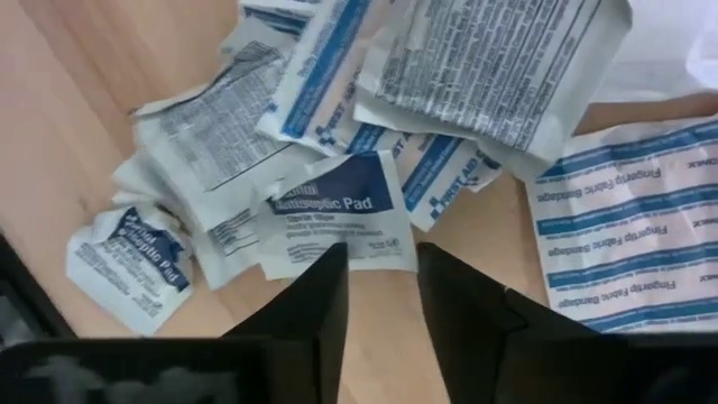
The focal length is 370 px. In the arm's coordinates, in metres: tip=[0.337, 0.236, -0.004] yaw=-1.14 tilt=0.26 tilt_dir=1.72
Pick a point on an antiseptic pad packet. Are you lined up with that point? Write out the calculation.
Antiseptic pad packet: pixel (336, 219)
Going straight down, the gripper lands at: (393, 263)
Error right in the image ≈ -0.014 m
Error up in the image ≈ 0.017 m
Image right, in the arm's axes = (cos(yaw), sin(yaw)) = (cos(-1.14), sin(-1.14)) = (0.418, -0.909)
Image up, in the arm's axes = (-sin(yaw), cos(yaw)) = (0.909, 0.418)
Move = error right * image right + error up * image up = -0.014 * (0.418, -0.909) + 0.017 * (0.909, 0.418) = (0.010, 0.020) m
New position = tip + move = (0.337, 0.236) + (0.010, 0.020) = (0.347, 0.256) m
Length of the move = sqrt(0.010^2 + 0.020^2) = 0.022 m
Lined up (within 0.02 m)? 0.022 >= 0.02, so no
